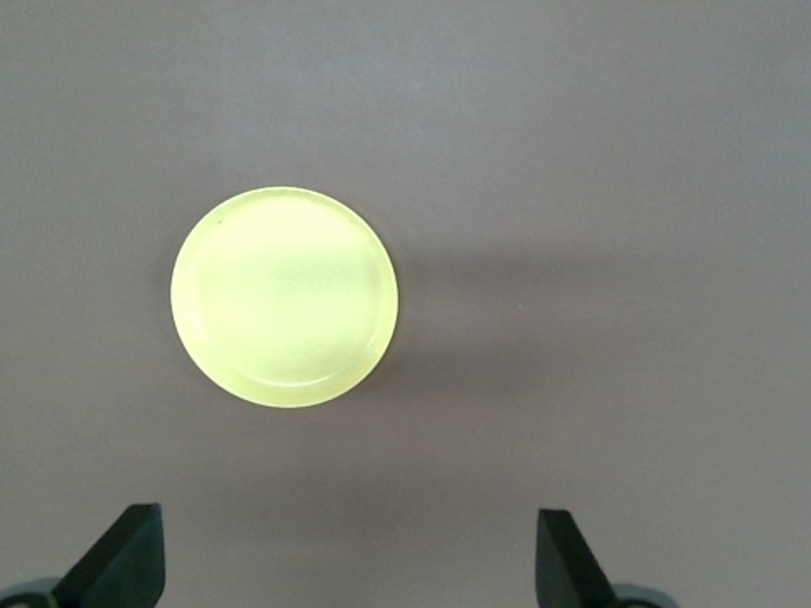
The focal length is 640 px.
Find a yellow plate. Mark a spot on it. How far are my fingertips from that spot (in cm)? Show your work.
Where the fingertips would meet: pixel (355, 521), depth ≈ 16.4 cm
Yellow plate: pixel (282, 279), depth ≈ 53.1 cm
Ahead = object depth - fingertip depth = 53.1 - 16.4 = 36.7 cm
Right of the fingertips ≈ -8.5 cm
Down from the fingertips ≈ -6.9 cm
Distance = √(ahead² + right² + down²) = √(36.7² + (-8.5)² + (-6.9)²) = 38.3 cm
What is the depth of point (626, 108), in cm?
50.9
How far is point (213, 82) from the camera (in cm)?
50.2
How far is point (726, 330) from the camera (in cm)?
54.6
